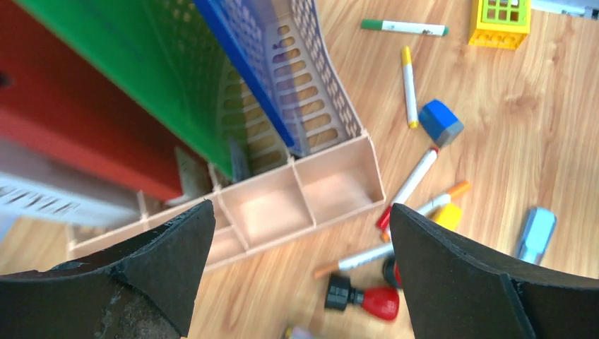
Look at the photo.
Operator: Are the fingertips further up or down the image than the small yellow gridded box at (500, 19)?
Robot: In the image, the fingertips appear further down.
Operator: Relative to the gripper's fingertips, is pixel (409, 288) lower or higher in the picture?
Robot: Pixel (409, 288) is lower in the picture.
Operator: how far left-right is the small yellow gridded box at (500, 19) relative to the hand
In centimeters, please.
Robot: About 25.8 centimeters to the right, I think.
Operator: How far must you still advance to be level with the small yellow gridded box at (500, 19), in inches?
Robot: About 12.9 inches along the axis.
